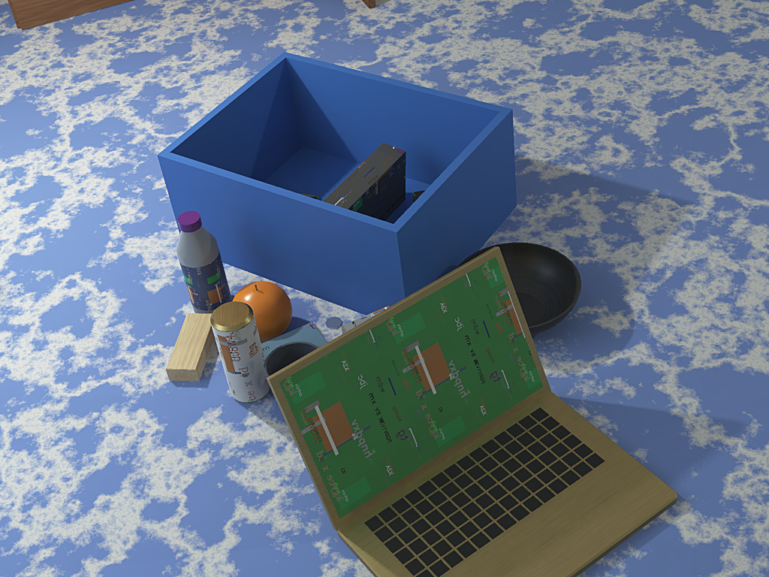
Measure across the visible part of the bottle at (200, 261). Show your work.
True span ≈ 5.4 cm
Edges: (181, 267), (220, 256)
Span in the image = √((220 − 181)² + (267 − 256)²) = 41 px
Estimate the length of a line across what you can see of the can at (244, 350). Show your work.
True span ≈ 5.1 cm
Edges: (220, 357), (261, 346)
Span in the image = √((261 − 220)² + (357 − 346)²) = 42 px
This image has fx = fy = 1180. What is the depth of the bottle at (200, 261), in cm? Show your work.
Depth = focal length × true span / span in the image = 1180 × 5.4 / 41 = 155.4 cm
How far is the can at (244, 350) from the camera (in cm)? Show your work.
Depth = focal length × true span / span in the image = 1180 × 5.1 / 42 = 143.3 cm
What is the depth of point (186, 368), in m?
1.532
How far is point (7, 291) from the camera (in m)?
1.728
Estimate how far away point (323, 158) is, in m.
1.890
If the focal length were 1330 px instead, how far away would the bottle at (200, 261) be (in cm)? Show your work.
Depth = focal length × true span / span in the image = 1330 × 5.4 / 41 = 175.2 cm
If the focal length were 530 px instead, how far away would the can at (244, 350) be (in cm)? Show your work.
Depth = focal length × true span / span in the image = 530 × 5.1 / 42 = 64.4 cm
